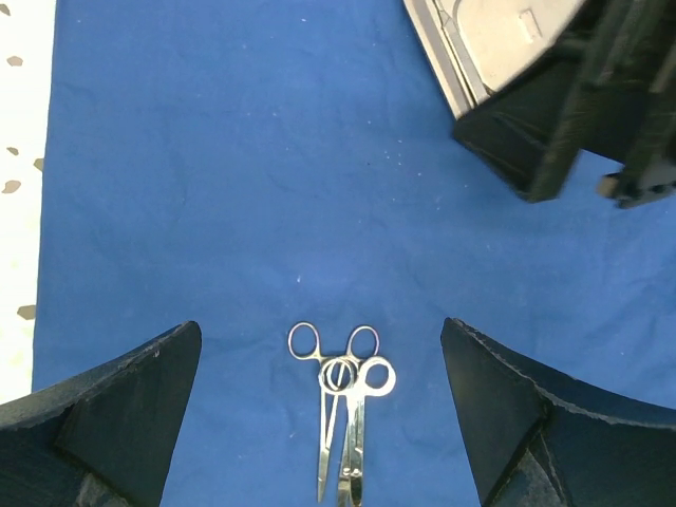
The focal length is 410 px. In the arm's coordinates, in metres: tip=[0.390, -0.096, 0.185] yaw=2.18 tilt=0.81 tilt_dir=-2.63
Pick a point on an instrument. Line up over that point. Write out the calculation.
Instrument: at (353, 388)
Spot straight below the gripper: (308, 280)
Offset right in the picture ≈ 0.033 m
Offset up in the picture ≈ -0.083 m
Picture right, in the arm's axes = (cos(yaw), sin(yaw)) = (cos(2.18), sin(2.18)) = (-0.572, 0.820)
Picture up, in the arm's axes = (-sin(yaw), cos(yaw)) = (-0.820, -0.572)
Move = offset right · picture right + offset up · picture up = 0.033 · (-0.572, 0.820) + (-0.083) · (-0.820, -0.572) = (0.049, 0.075) m
New position = tip + move = (0.390, -0.096) + (0.049, 0.075) = (0.439, -0.021) m
Length of the move = √(0.049² + 0.075²) = 0.090 m
Lined up before moving (within 0.02 m)? 0.090 ≥ 0.02, so no
